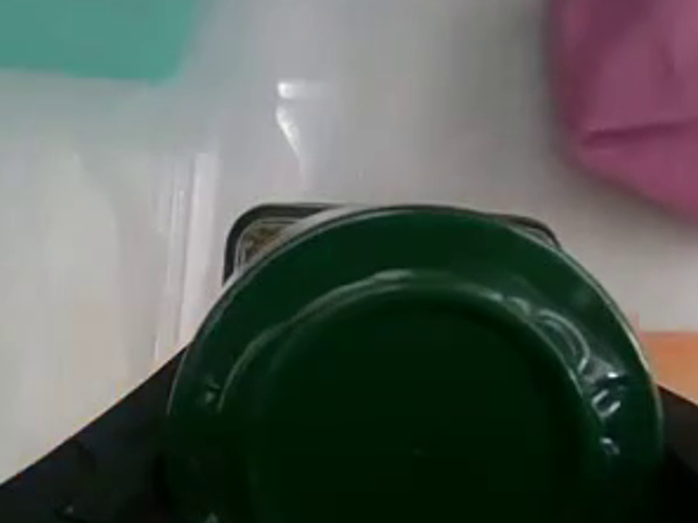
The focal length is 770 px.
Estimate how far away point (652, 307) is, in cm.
35.2
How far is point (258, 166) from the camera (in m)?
0.376
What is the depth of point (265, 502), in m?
0.070
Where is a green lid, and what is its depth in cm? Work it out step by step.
Pixel: (418, 422)
Endpoints: (168, 434), (659, 434)
Span in pixels = 659 - 168 = 491 px
Real span ≈ 4.6 cm
Depth = focal length × real span / span in pixels = 770 × 4.6 / 491 = 7.2 cm
